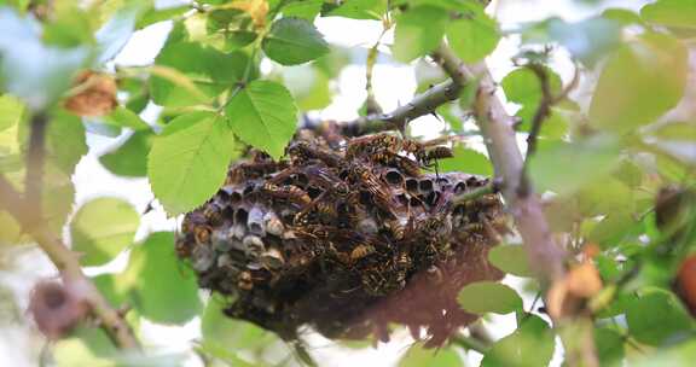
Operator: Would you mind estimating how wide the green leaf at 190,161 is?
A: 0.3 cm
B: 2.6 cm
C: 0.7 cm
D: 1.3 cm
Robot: B
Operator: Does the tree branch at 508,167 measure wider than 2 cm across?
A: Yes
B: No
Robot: B
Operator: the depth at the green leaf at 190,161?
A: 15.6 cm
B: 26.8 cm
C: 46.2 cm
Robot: C
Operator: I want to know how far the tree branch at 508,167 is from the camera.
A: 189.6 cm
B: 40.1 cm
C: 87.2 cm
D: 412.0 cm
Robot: B
